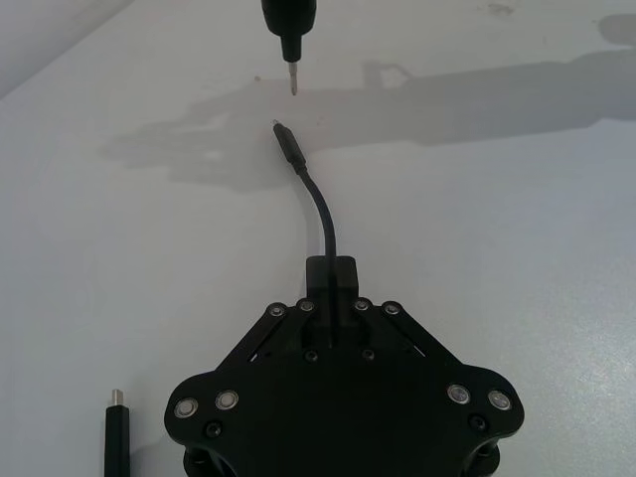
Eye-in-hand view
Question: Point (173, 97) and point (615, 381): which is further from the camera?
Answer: Point (173, 97) is the farther one.

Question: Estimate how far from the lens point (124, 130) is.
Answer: Roughly 29.2 cm from the viewpoint.

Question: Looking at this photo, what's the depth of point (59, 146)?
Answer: Point (59, 146) sits about 28.9 cm away.

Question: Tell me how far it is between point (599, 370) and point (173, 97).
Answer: It's about 32.5 cm.

